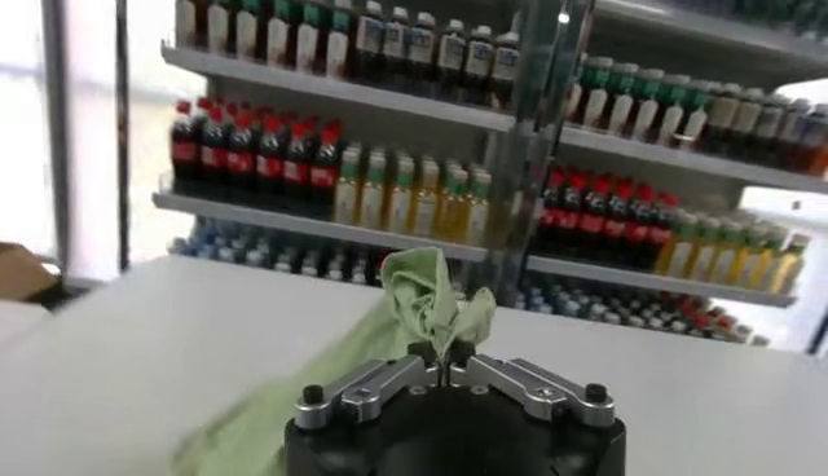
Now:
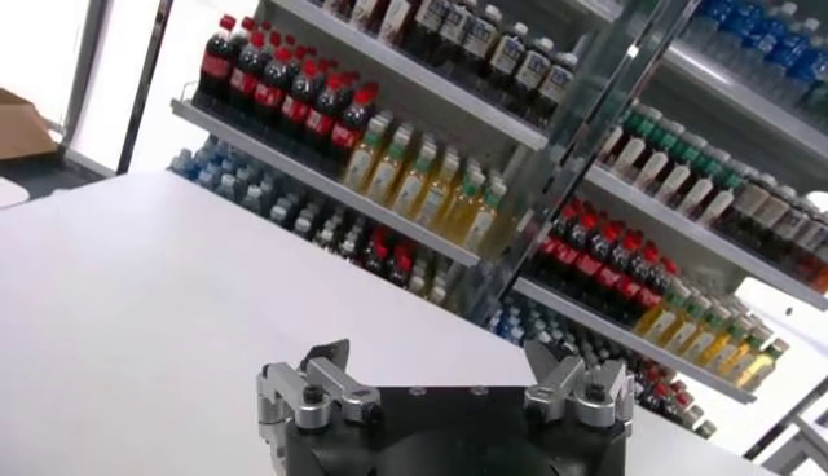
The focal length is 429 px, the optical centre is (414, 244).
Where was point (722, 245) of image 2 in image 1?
[711, 163]
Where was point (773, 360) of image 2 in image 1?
[798, 256]
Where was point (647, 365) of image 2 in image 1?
[679, 301]
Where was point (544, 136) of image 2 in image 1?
[509, 116]
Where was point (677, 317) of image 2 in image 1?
[692, 245]
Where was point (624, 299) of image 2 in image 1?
[635, 244]
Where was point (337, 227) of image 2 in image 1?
[342, 265]
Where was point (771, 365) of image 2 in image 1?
[799, 261]
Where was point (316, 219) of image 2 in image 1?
[320, 263]
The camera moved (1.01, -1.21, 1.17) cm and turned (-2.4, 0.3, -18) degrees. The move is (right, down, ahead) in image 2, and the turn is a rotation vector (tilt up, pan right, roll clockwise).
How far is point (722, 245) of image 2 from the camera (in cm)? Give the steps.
Same point in image 1: (711, 163)
Lens distortion: small
Without the rotation = (711, 163) rotated by (2.4, -0.3, 18) degrees = (722, 241)
Shift in y = 241 - 245 = -4 px, too small to triangulate
Depth by eye ≈ 115.1 cm
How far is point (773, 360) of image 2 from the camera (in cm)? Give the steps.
Same point in image 1: (798, 256)
Lens distortion: small
Without the rotation = (798, 256) rotated by (2.4, -0.3, 18) degrees = (772, 355)
Shift in y = 355 - 360 = -5 px, too small to triangulate
Depth by eye ≈ 126.6 cm
